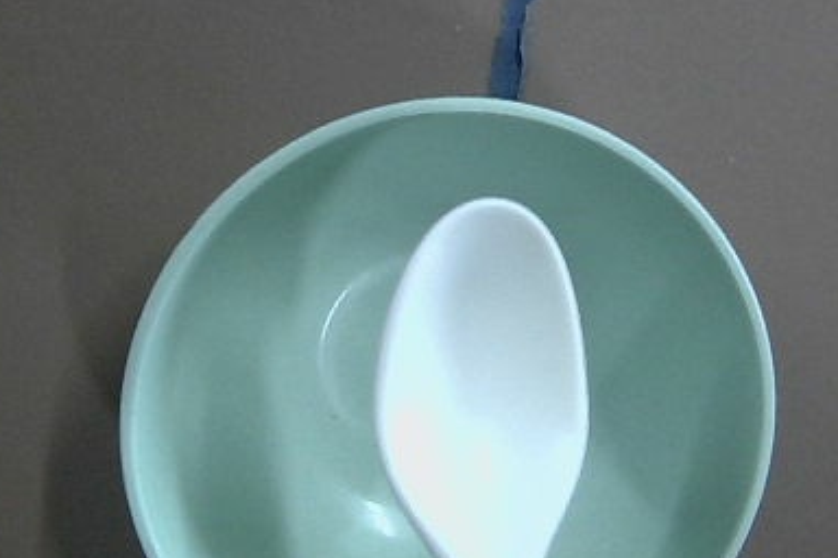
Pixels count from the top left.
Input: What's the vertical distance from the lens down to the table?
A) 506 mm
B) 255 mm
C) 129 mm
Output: B
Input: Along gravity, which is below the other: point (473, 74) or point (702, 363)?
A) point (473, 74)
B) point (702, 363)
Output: A
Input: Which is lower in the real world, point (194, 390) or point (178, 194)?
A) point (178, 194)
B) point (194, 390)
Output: A
